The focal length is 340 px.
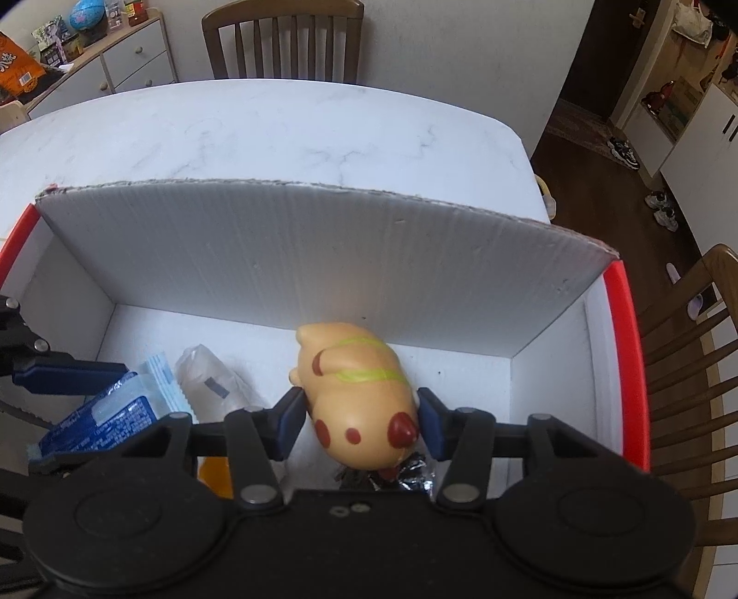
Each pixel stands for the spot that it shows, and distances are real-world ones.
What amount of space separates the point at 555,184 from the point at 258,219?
1.765 metres

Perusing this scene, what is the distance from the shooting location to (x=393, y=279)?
142 mm

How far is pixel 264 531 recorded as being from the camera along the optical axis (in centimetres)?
4.6

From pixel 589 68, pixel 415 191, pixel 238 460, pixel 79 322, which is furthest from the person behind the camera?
pixel 589 68

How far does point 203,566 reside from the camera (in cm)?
3.7

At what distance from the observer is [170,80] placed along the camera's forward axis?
85.8 cm

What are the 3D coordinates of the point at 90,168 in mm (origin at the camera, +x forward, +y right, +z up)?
(274, -311, 168)

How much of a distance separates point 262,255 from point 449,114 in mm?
304

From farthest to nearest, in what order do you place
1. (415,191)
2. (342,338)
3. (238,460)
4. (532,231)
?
(415,191) → (342,338) → (532,231) → (238,460)

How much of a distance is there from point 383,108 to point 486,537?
0.377 meters

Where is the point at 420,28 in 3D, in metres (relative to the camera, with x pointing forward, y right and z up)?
(0.682, 0.161, 0.781)

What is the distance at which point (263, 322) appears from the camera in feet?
0.635

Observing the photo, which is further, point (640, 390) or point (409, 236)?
point (409, 236)

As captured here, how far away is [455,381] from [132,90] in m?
1.172

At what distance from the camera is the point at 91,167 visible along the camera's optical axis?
0.276m

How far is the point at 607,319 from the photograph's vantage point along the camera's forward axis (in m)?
0.103

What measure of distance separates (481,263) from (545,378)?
70 millimetres

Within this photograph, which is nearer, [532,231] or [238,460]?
[238,460]

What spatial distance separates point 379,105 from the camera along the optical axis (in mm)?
323

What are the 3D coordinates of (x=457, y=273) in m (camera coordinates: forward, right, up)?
(0.132, 0.038, 0.016)

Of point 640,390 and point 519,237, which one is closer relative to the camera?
point 640,390

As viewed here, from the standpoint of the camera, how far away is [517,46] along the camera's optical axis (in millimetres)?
657

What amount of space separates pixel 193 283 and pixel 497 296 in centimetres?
14.9
